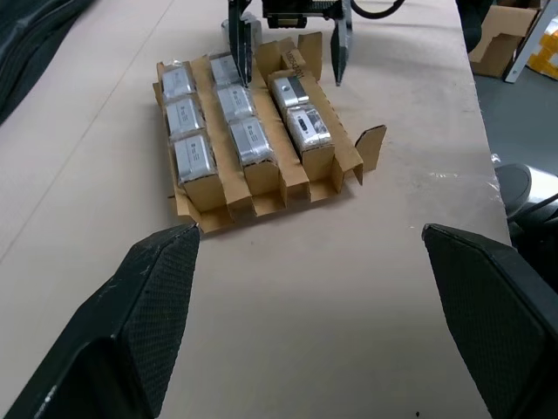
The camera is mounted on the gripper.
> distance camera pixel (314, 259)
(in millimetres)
245 mm
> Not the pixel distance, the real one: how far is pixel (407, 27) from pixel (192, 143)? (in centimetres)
30.7 cm
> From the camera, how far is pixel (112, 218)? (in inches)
10.7 in
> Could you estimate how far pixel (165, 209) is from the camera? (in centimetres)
27.4 cm
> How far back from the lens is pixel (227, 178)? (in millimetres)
257 mm
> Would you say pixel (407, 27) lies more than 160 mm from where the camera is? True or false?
True
